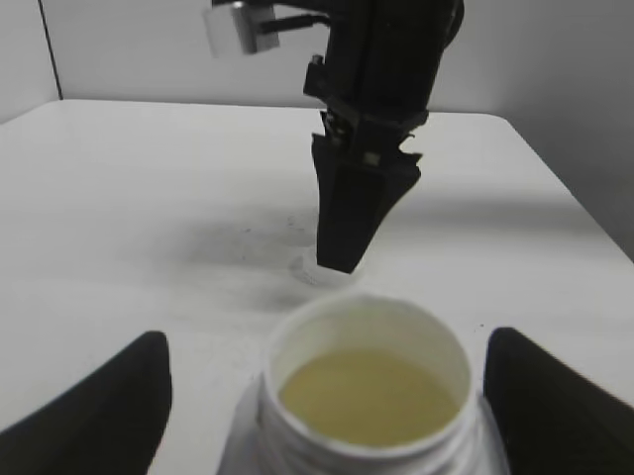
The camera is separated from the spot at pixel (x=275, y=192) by 42.1 cm.
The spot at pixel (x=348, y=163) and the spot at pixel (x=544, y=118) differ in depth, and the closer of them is the spot at pixel (x=348, y=163).
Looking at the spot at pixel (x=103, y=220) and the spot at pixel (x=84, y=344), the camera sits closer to the spot at pixel (x=84, y=344).
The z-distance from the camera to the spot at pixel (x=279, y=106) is 65.5 cm.
